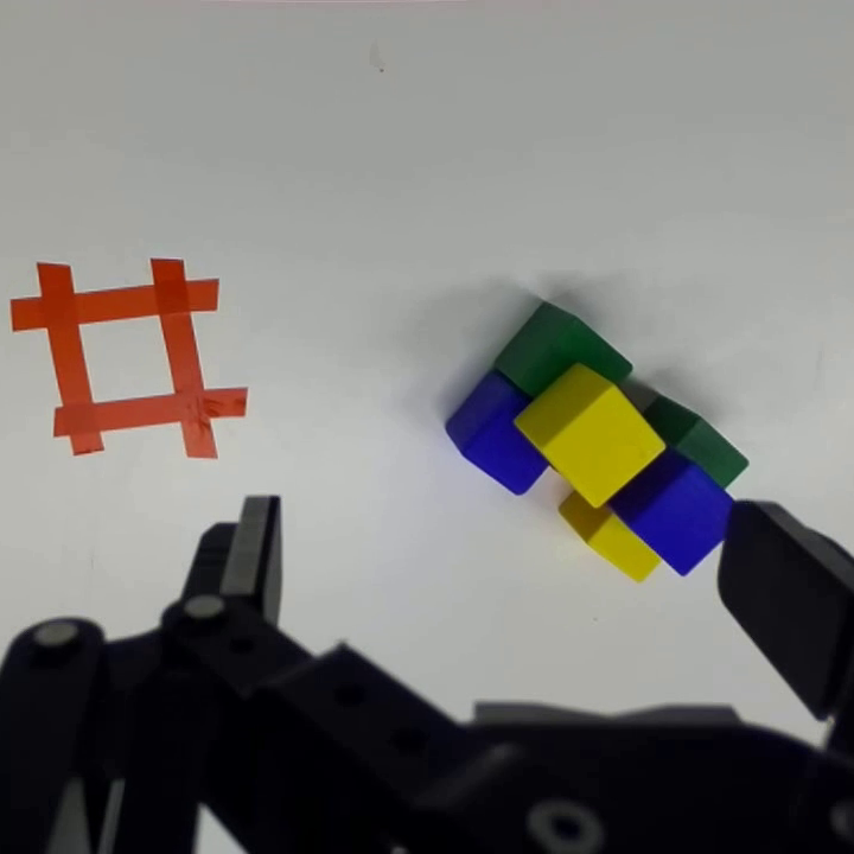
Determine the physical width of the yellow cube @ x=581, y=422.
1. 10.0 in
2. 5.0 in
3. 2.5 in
3

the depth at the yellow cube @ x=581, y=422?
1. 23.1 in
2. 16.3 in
2

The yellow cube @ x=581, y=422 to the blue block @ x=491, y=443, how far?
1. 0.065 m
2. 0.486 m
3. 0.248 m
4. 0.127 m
1

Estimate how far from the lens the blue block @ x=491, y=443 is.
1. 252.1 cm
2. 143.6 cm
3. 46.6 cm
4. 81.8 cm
3

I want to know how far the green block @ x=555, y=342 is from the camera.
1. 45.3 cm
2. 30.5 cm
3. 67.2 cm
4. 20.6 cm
1

